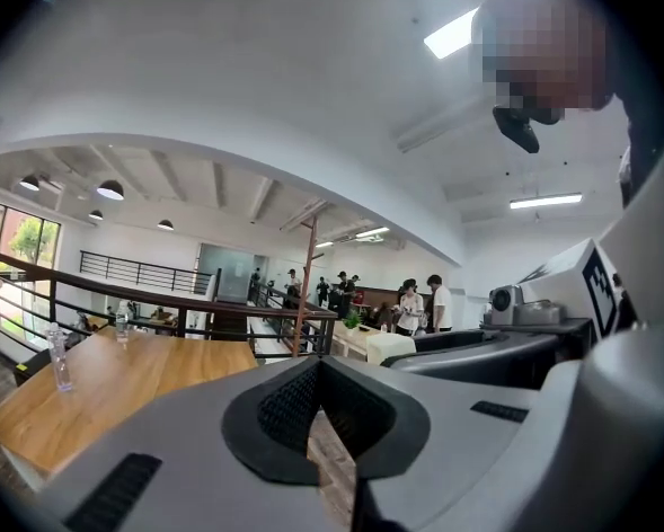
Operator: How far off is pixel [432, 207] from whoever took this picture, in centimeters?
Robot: 250.3 centimeters.
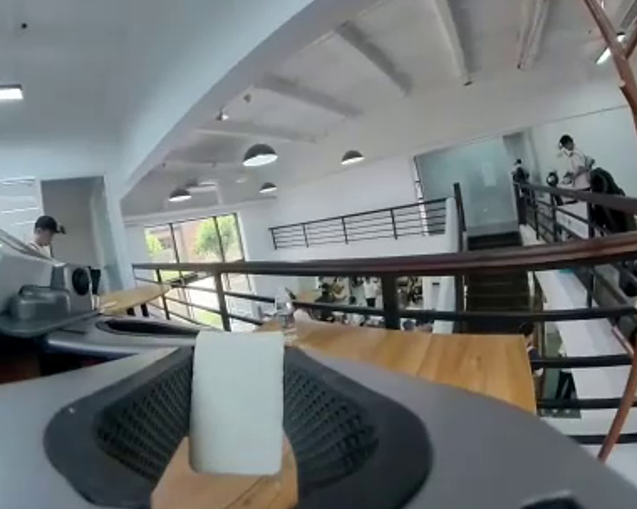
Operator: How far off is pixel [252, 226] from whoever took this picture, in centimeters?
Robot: 640.7 centimeters.
